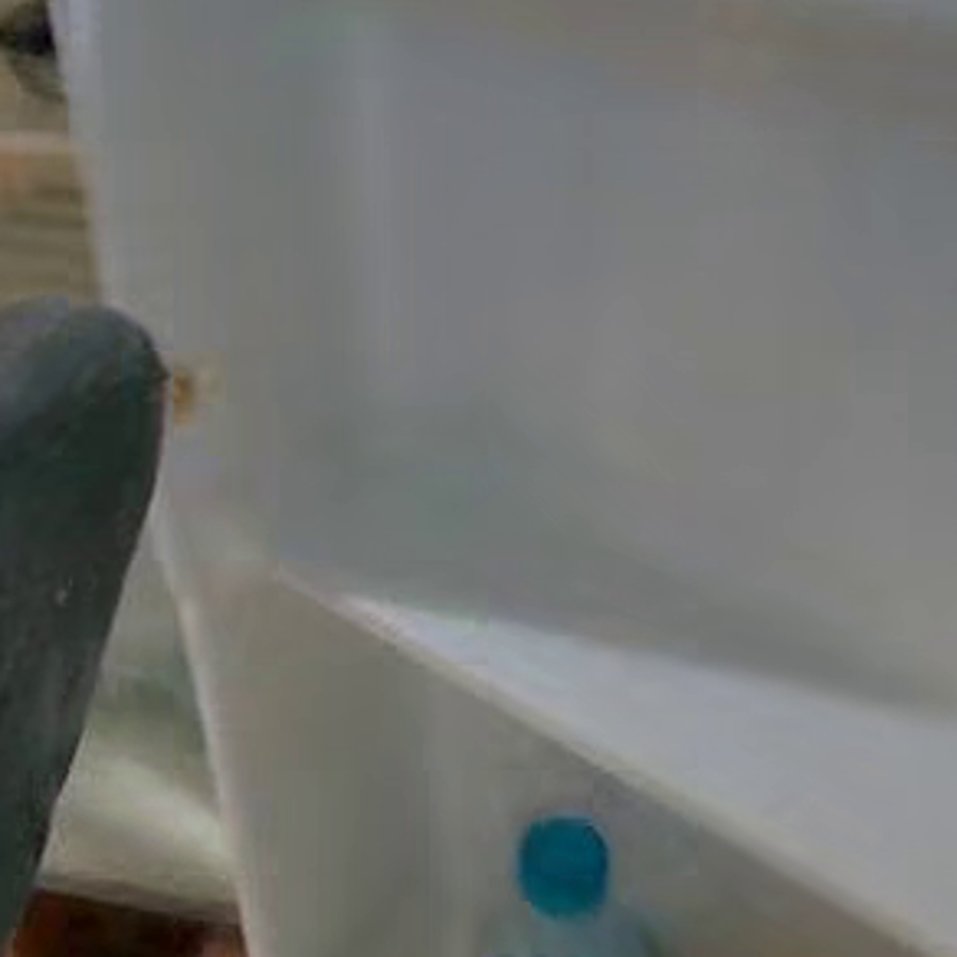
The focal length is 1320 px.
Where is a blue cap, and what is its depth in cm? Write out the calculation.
Pixel: (565, 863)
Edge pixels: (519, 866), (607, 866)
Apparent span = 607 - 519 = 88 px
True span: about 3.1 cm
Distance = focal length * true span / apparent span = 1320 * 3.1 / 88 = 46.5 cm
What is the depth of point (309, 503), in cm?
42.7
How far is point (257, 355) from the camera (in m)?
0.395
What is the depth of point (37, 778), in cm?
8.0
